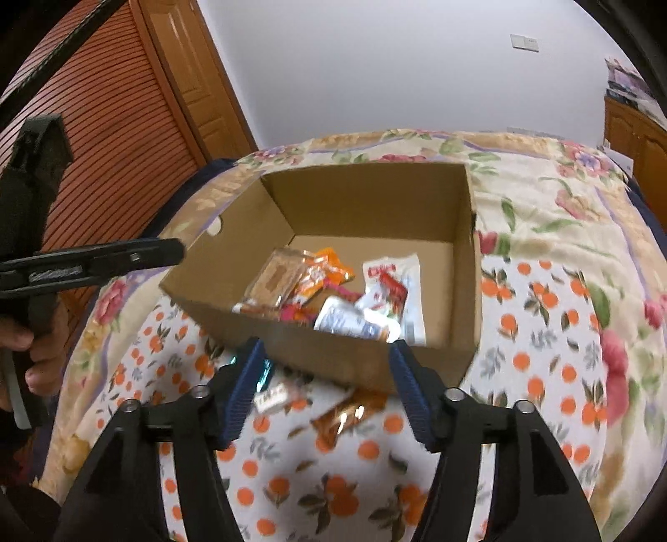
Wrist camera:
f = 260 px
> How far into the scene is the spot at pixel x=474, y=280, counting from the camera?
15.1 cm.
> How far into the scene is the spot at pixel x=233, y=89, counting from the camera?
145.9 cm.
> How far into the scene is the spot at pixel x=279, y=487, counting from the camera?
18.4 cm.
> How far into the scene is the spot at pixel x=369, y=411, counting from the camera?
22.2 cm.
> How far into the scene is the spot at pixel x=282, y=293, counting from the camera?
31.3 cm.
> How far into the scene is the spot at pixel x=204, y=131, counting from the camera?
136.2 cm.
